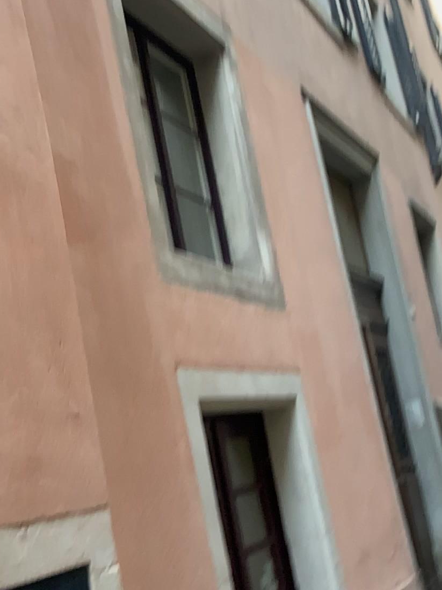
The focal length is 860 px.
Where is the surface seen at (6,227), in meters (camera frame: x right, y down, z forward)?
(-0.51, -0.16, 2.07)

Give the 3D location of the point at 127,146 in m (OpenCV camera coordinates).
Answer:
(-0.33, -0.52, 3.08)

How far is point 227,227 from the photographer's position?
4.13 meters

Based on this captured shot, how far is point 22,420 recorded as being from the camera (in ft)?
6.33

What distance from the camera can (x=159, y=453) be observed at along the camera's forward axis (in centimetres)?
272

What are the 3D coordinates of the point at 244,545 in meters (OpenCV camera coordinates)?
(0.10, 1.10, 3.75)

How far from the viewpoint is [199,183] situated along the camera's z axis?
410 centimetres

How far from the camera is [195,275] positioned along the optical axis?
341cm

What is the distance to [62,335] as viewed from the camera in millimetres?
2148

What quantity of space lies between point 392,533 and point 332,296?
1.38m

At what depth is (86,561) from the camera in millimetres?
2005

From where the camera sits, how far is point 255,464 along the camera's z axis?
411cm

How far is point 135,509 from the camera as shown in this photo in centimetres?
250
